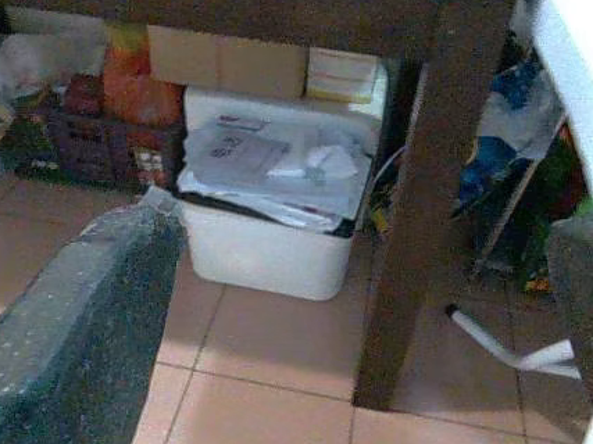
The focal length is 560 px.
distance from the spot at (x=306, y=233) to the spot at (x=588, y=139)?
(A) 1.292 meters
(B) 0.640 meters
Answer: B
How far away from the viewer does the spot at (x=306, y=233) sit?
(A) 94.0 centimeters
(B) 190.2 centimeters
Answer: A
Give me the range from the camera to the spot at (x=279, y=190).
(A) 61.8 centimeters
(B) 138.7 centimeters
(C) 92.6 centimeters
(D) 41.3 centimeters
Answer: C
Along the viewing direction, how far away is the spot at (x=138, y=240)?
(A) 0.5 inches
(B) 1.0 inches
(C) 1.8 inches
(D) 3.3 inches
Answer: D
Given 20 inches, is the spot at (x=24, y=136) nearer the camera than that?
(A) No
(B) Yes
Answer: A
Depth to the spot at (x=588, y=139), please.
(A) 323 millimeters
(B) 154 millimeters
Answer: A
